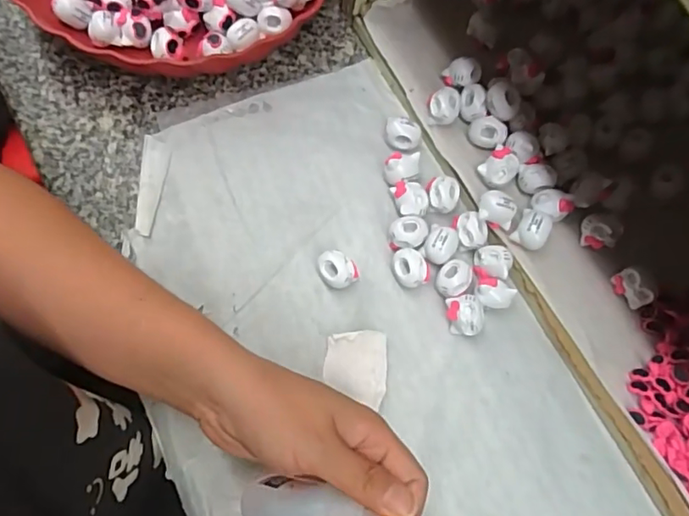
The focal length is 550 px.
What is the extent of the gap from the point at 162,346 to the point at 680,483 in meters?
0.300

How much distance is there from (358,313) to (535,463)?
140mm

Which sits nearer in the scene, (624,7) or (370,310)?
(370,310)

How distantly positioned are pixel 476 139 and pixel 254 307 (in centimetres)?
18.6

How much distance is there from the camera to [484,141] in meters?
0.373

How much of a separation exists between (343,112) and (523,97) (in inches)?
4.95

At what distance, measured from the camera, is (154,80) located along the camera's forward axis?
402 millimetres

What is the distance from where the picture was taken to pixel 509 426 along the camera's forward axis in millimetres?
339

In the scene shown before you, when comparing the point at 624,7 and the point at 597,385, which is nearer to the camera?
the point at 597,385

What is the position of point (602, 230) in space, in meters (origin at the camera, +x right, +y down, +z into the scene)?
(0.167, -0.018, 0.357)

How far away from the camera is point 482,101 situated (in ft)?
1.242

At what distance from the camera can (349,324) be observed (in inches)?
13.93

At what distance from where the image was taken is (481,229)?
0.363 metres

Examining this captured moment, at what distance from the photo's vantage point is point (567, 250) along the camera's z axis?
0.367m

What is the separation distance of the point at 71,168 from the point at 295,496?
10.38 inches

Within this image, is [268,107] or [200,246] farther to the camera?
[268,107]

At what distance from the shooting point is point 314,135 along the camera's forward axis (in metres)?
0.392

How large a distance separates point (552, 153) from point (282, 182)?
18.4 centimetres

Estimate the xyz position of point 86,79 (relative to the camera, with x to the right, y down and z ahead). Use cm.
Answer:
(-18.6, -12.9, 40.3)

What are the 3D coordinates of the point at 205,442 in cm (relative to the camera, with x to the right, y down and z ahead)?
(-8.0, 10.6, 32.0)

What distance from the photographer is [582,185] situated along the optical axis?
363 mm
